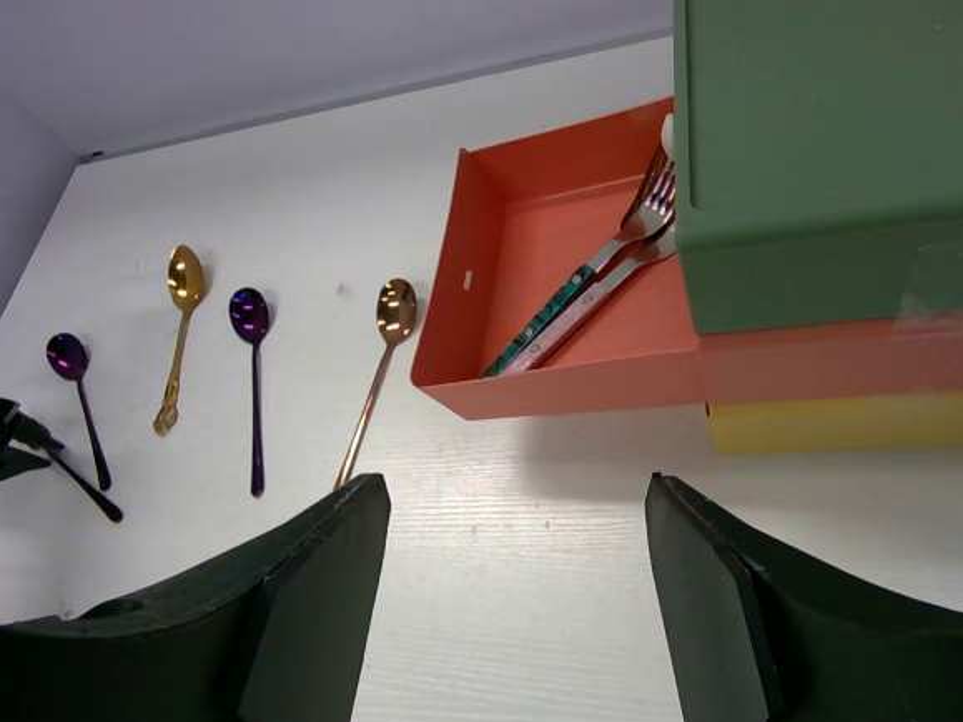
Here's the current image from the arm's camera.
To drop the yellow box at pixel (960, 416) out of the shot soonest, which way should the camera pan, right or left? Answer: left
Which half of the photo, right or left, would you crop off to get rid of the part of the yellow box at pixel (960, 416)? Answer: right
